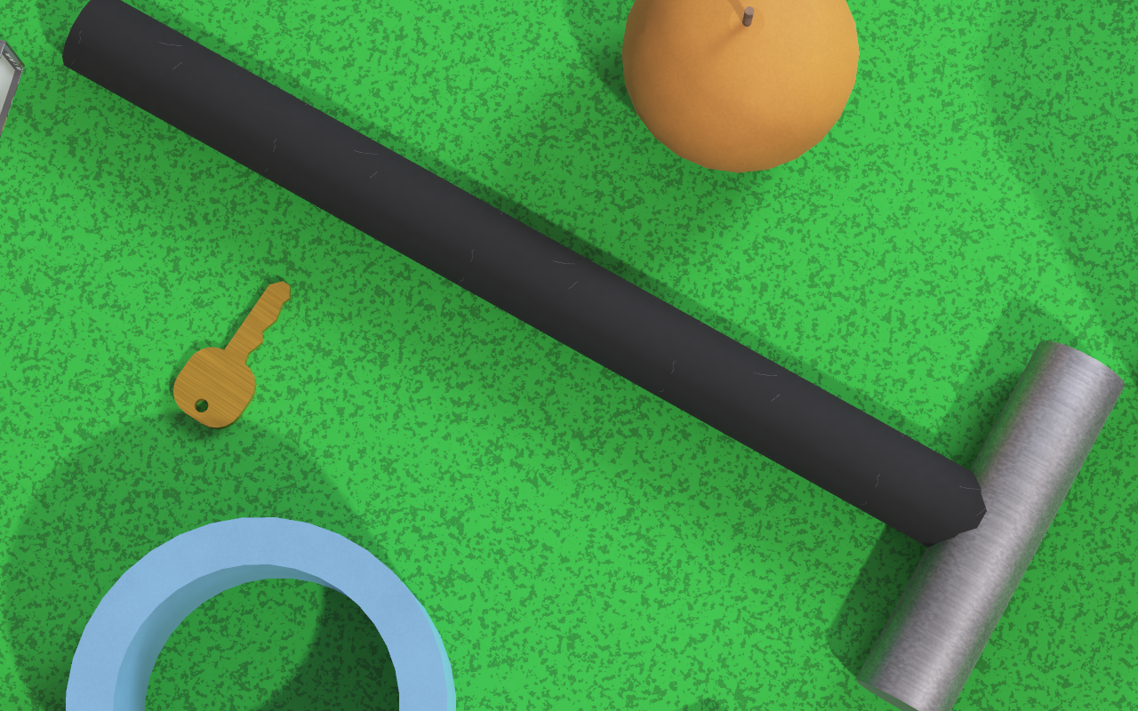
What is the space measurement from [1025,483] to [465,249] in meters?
0.169

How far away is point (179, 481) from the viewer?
0.714 m

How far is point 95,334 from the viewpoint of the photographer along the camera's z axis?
0.721 meters

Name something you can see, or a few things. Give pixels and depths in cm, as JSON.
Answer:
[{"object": "key", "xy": [228, 367], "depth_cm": 71.6}]

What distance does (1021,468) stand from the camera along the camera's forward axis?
68.7 cm

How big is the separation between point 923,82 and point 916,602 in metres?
0.157

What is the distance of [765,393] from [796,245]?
55 millimetres

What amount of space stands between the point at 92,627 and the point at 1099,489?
286 millimetres

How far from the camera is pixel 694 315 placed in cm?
72.1

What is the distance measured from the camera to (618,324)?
27.36 inches

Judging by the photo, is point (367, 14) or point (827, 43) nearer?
point (827, 43)

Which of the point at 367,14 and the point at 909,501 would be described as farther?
the point at 367,14

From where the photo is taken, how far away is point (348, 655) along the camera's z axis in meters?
0.705

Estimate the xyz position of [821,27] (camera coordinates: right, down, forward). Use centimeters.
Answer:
(6.9, -9.0, 67.7)

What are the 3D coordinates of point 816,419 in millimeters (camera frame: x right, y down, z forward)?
(69, 18, 690)

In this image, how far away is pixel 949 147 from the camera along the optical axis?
0.729 metres

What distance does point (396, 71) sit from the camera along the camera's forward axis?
2.407 feet
